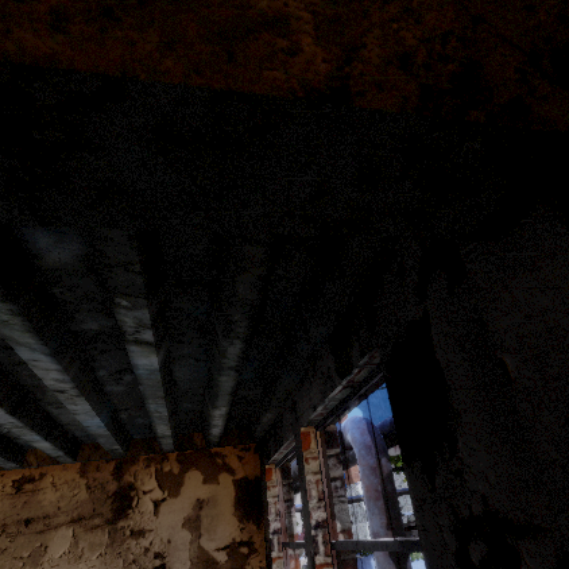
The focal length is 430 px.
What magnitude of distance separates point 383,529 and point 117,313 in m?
6.71

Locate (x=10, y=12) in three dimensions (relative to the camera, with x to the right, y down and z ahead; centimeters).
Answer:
(-27, -27, 45)

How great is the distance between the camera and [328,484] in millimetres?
3234

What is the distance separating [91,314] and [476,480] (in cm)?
207

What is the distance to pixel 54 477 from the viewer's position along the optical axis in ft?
16.9

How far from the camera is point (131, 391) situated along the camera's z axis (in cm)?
373

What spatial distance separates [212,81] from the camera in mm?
482

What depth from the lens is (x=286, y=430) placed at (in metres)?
3.95

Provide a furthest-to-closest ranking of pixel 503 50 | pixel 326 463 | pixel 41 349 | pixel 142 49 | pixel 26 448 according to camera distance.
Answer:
pixel 26 448
pixel 326 463
pixel 41 349
pixel 503 50
pixel 142 49

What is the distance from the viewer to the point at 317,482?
327cm

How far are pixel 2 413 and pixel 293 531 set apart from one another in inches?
125

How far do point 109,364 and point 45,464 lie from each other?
111 inches

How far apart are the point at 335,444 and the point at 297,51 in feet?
10.9

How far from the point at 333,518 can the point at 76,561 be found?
324cm

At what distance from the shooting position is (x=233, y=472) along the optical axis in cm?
544

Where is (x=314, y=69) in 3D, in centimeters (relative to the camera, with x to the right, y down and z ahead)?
(4, -26, 51)

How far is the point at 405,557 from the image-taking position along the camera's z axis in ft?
22.5

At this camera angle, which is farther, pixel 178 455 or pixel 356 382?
pixel 178 455

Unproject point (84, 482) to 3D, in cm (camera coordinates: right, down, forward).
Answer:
(-222, 222, 517)

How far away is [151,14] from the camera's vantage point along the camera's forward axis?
1.57 feet

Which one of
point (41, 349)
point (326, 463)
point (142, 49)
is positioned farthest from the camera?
point (326, 463)

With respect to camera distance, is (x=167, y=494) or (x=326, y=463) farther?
(x=167, y=494)

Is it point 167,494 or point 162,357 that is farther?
point 167,494
